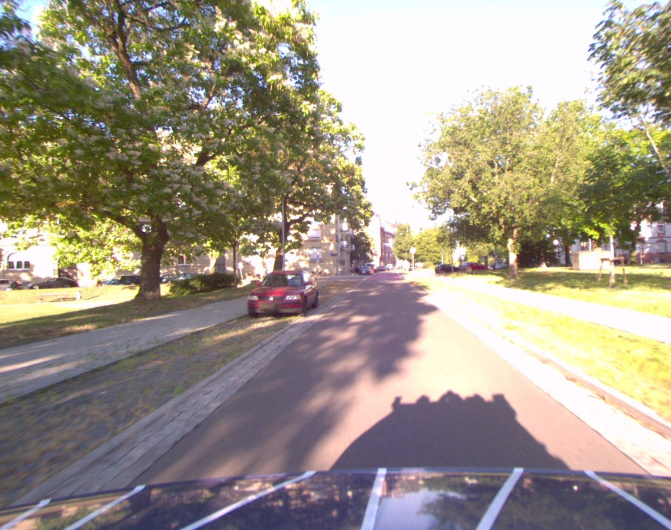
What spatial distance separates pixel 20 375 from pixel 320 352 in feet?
15.4

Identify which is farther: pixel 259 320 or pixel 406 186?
pixel 406 186

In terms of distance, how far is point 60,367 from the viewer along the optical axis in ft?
24.1

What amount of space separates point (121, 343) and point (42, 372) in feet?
7.79

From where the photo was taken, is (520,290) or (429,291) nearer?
(520,290)

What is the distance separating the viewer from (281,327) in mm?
11459

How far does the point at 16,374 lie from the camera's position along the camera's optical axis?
701 cm

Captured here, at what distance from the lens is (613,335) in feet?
23.7

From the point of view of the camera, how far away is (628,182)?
493 inches

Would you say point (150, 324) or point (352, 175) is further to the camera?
point (352, 175)

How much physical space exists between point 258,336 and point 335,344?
242 centimetres

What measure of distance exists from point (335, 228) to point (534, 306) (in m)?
49.6

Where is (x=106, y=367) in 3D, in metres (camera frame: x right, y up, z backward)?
(-3.78, -1.72, -7.28)

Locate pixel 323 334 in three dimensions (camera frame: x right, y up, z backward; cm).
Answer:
(-23, -169, -994)

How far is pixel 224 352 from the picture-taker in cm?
833

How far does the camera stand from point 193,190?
14463 millimetres

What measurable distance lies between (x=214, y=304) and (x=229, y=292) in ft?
19.7

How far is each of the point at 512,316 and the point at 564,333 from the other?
2.33 meters

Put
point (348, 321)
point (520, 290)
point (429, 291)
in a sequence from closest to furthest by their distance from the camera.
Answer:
1. point (348, 321)
2. point (520, 290)
3. point (429, 291)

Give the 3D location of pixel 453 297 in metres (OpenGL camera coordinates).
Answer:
(5.41, -1.44, -17.60)

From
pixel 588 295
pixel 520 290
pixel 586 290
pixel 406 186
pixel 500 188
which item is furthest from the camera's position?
pixel 406 186

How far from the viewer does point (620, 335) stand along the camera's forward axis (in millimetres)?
7116

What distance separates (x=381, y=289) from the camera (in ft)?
84.0
